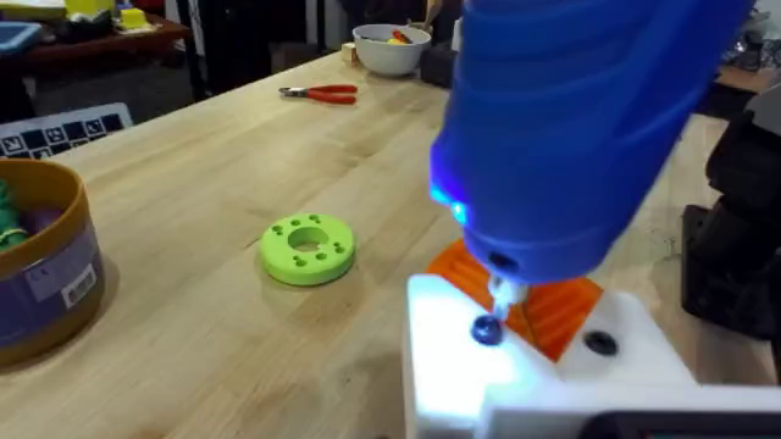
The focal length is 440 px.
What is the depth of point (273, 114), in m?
0.699
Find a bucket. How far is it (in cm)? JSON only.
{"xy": [44, 264], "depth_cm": 28.8}
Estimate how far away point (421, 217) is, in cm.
49.6
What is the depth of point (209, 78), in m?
2.441
